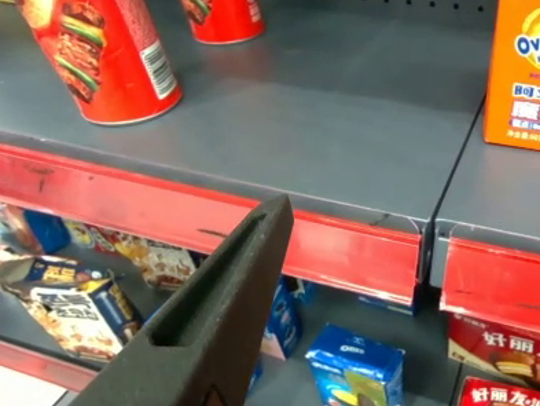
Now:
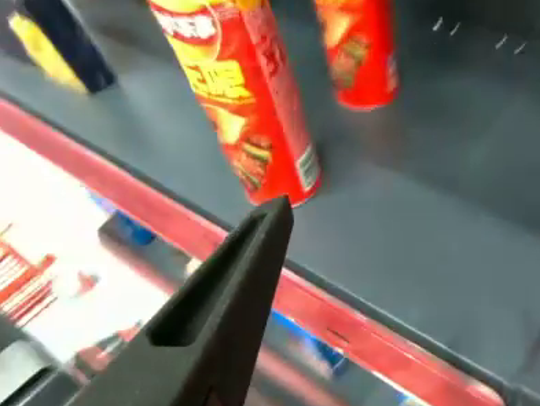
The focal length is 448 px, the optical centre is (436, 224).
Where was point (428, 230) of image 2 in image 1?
[309, 118]
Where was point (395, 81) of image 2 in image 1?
[257, 10]
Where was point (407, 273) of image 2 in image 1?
[290, 151]
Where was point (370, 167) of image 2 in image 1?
[237, 81]
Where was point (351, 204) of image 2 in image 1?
[217, 109]
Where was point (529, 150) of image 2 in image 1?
[406, 54]
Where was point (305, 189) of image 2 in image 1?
[160, 96]
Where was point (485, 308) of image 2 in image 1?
[383, 165]
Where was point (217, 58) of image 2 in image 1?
out of view
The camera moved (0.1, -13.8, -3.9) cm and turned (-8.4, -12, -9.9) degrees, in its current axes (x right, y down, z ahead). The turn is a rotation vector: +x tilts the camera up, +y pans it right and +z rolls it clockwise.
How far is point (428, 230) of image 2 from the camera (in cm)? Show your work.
Same point in image 1: (309, 118)
Lens distortion: small
Without the rotation = (309, 118) rotated by (8.4, 12, 9.9) degrees = (428, 38)
Parallax in y = 38 - 230 = -192 px
Pixels from centre = 38 - 224 = -186 px
Depth = (focal length * move down - pixels from centre * move ahead) / parallax = (448 * (-13.8) - (-186) * (-3.9)) / (-192) = (-6182.4 - 725.4) / (-192) = -6907.8 / (-192) = 36.0 cm
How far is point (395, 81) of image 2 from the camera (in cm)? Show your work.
Same point in image 1: (257, 10)
Lens distortion: small
Without the rotation = (257, 10) rotated by (8.4, 12, 9.9) degrees = (393, -84)
Parallax in y = -84 - 81 = -165 px
Pixels from centre = -84 - 224 = -308 px
Depth = (focal length * move down - pixels from centre * move ahead) / parallax = (448 * (-13.8) - (-308) * (-3.9)) / (-165) = (-6182.4 - 1201.2) / (-165) = -7383.6 / (-165) = 44.7 cm
